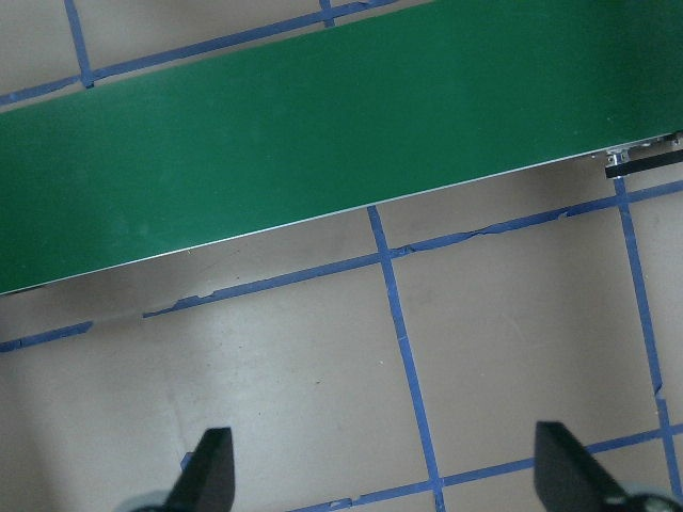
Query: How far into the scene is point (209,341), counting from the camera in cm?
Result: 50.0
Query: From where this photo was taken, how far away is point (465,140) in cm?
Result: 41.2
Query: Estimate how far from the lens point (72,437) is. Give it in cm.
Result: 50.9
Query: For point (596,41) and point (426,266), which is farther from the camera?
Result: point (426,266)
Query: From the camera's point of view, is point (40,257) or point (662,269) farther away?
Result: point (662,269)
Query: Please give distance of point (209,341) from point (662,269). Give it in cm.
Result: 45.8
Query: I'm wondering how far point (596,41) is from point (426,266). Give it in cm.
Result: 24.3
